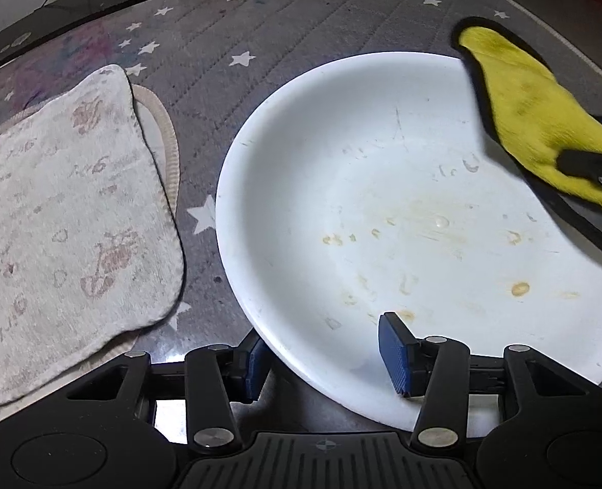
Q1. Camera-wise, pixel [501, 91] or pixel [470, 364], which is closer? Answer in a sentence.
A1. It's pixel [470, 364].

Q2. How much distance separates the camera from pixel [344, 368]? I need it in millimetres. A rough figure will do. Answer in a sentence.
A2. I'd say 126mm.

Q3. is the camera less than 200mm away from pixel [73, 395]
A3. yes

Q4. how far away is pixel [558, 369] from the camera in this shot
I need it in millimetres. A rough figure will do. Tell me briefly.
A4. 75mm or so.

